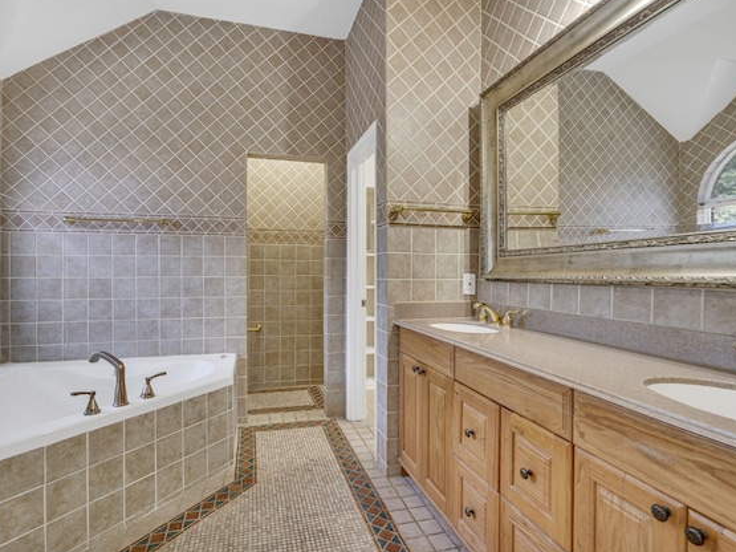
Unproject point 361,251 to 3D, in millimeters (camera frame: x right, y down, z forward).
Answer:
(-54, -182, 2866)

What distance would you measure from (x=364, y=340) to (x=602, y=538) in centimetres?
202

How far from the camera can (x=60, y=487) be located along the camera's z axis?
4.77 ft

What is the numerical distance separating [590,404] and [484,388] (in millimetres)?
441

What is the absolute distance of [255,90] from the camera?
111 inches

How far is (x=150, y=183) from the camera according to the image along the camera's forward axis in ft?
8.61

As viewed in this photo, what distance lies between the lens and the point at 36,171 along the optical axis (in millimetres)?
2422

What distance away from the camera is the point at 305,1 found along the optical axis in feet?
8.32

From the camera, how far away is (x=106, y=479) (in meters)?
1.60

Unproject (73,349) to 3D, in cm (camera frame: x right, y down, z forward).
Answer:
(-199, 50, 250)

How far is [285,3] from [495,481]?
9.74 feet

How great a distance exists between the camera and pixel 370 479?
2118 mm

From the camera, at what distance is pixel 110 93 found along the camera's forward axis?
8.36 feet

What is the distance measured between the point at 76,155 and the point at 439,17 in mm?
2462

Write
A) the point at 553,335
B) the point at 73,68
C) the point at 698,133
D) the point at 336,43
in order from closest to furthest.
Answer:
the point at 698,133 < the point at 553,335 < the point at 73,68 < the point at 336,43

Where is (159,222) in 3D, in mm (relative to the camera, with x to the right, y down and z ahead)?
(-1454, -374, 2614)

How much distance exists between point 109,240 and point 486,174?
2.47 meters

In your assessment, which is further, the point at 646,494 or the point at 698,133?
the point at 698,133

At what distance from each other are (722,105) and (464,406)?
124 cm

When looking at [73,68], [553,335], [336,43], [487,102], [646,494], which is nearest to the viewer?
[646,494]

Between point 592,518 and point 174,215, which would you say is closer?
point 592,518

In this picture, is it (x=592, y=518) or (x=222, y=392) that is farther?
(x=222, y=392)

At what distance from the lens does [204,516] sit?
177cm
